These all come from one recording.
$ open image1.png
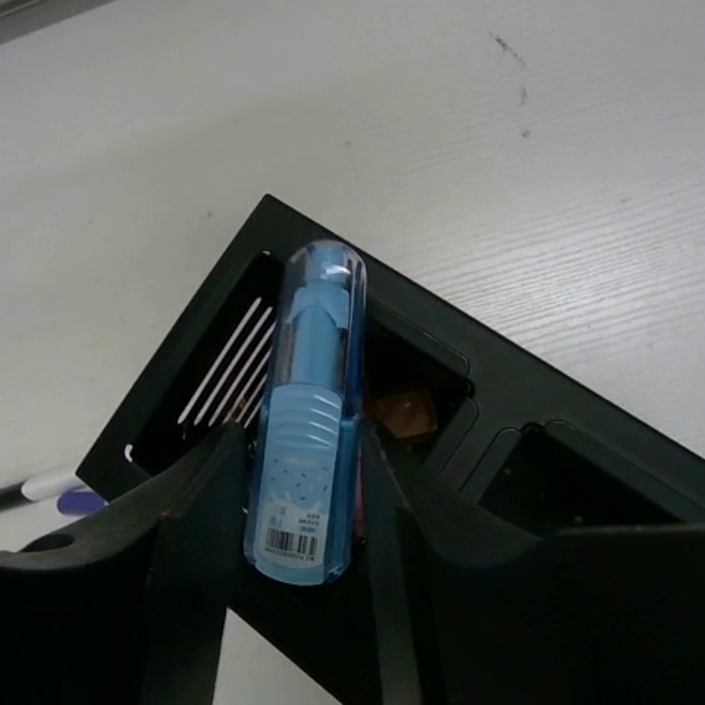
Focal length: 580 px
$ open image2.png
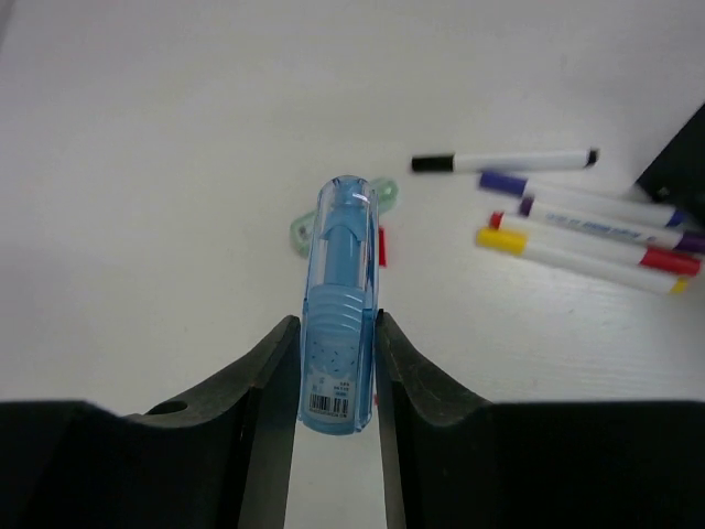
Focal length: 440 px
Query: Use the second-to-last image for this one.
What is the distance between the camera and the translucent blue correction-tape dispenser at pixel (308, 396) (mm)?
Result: 137 millimeters.
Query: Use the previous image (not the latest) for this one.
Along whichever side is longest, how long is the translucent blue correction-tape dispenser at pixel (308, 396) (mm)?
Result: 85 millimeters.
